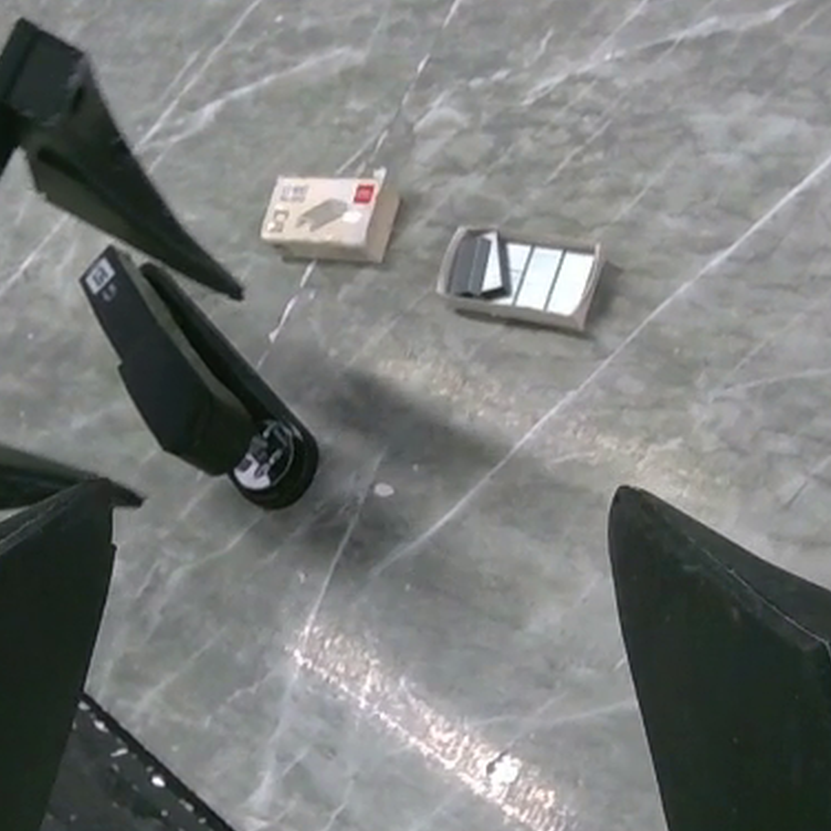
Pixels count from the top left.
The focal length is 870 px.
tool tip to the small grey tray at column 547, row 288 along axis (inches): 6.1
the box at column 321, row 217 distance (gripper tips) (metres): 0.237
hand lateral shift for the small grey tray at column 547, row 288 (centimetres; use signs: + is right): 6.2
